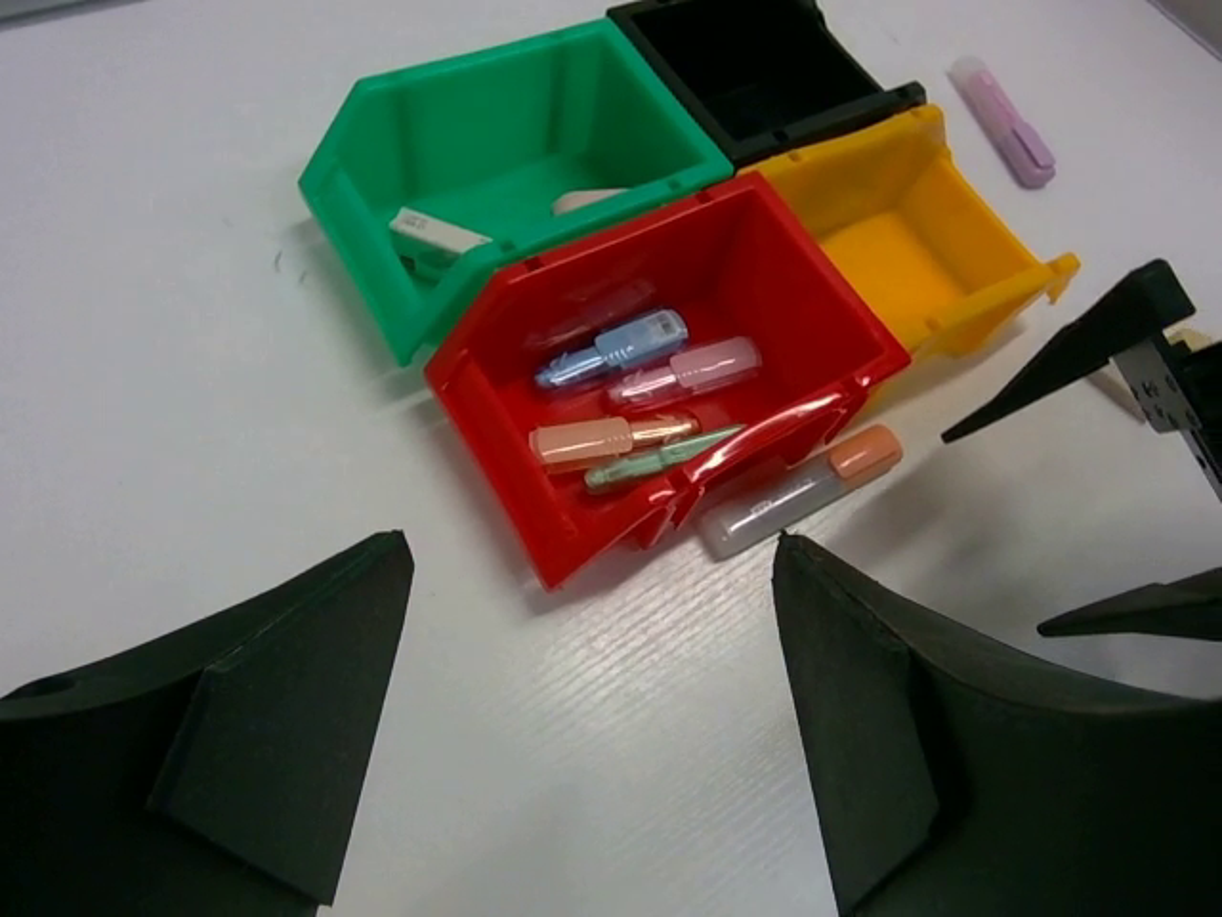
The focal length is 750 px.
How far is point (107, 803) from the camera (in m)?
0.064
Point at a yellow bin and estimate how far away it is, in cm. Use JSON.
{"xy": [881, 195], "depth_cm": 45.6}
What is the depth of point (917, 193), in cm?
46.3
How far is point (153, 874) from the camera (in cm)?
7.2
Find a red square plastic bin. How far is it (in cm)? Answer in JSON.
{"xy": [722, 256], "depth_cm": 38.8}
